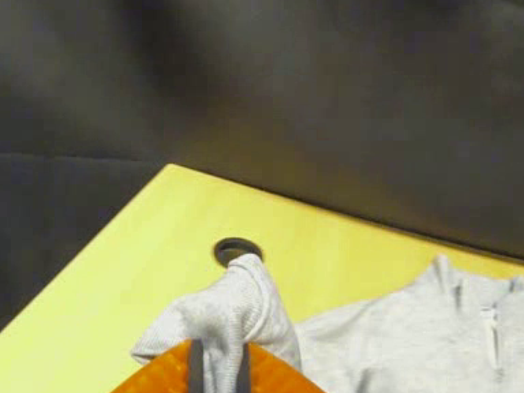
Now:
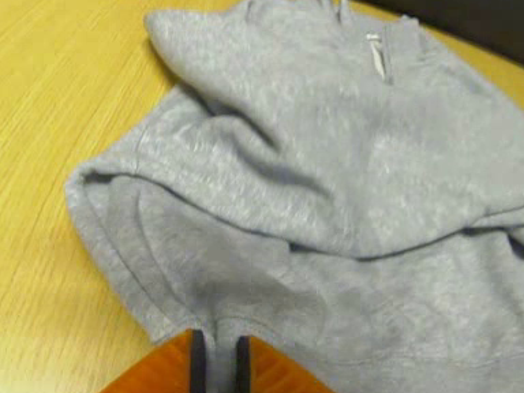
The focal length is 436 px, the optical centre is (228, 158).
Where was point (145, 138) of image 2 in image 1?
out of view
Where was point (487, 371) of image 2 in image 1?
out of view
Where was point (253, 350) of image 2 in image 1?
on the gripper
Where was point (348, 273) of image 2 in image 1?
out of view
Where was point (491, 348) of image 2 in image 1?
out of view
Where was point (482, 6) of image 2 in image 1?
out of view
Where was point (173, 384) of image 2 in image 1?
on the gripper
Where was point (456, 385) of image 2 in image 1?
out of view
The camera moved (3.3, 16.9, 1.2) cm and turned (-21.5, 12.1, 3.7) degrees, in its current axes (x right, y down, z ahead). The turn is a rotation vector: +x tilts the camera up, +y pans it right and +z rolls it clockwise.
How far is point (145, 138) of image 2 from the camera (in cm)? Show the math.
Same point in image 1: out of view, so can't triangulate
Estimated depth ≈ 25.8 cm
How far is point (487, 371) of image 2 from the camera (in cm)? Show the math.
Same point in image 1: out of view, so can't triangulate
Estimated depth ≈ 19.3 cm
